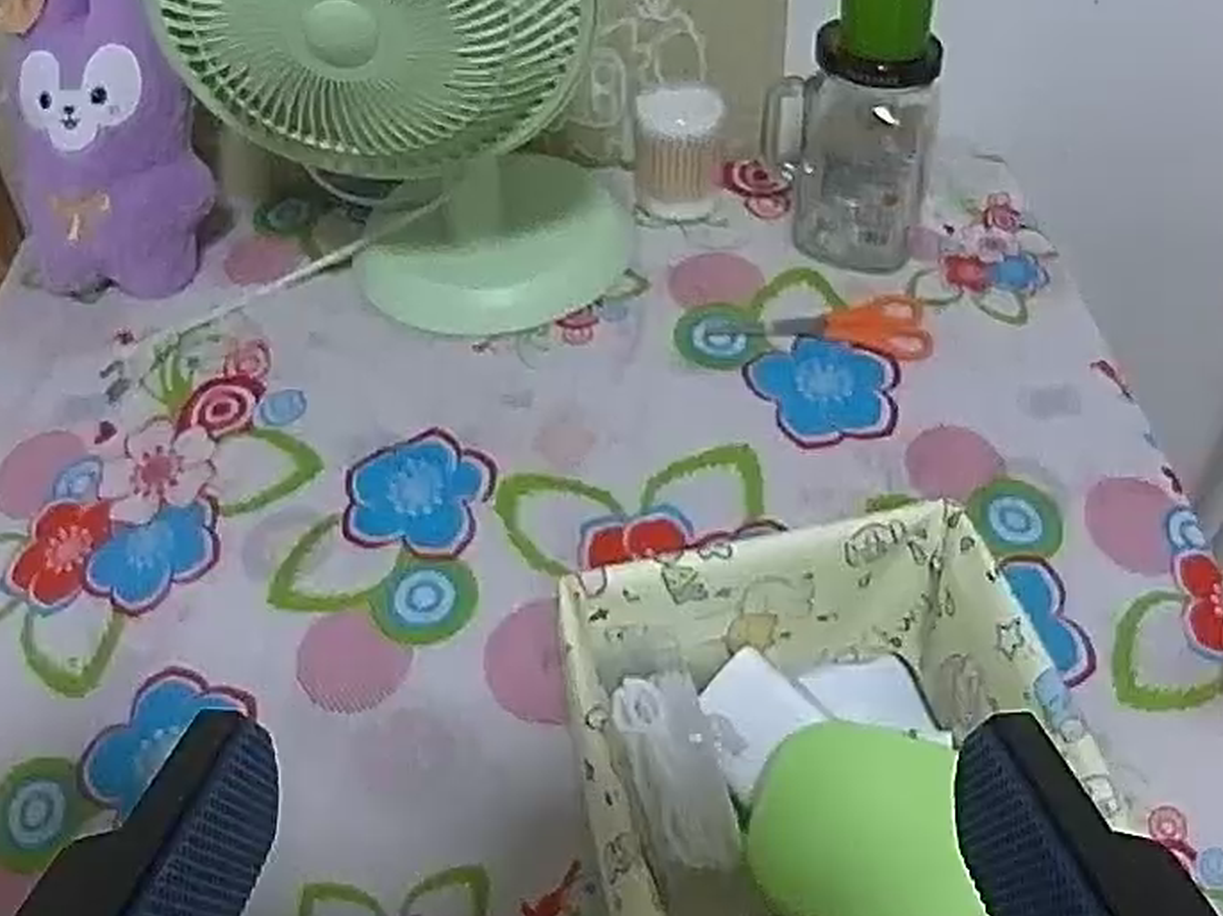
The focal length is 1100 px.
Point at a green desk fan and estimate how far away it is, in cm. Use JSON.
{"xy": [382, 43], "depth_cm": 44.8}
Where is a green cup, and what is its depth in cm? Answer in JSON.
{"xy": [888, 6], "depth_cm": 53.7}
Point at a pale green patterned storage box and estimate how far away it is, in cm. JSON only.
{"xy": [623, 632], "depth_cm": 39.7}
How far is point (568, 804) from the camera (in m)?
0.422
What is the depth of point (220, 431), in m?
0.577
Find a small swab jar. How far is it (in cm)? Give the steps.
Position in the image: (681, 150)
Edges: (679, 83), (679, 220)
Apparent size = 220 - 83 = 137 px
Physical size ≈ 8.8 cm
Distance = focal length · physical size / apparent size = 1100 · 8.8 / 137 = 70.7 cm
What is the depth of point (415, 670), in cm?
46.9
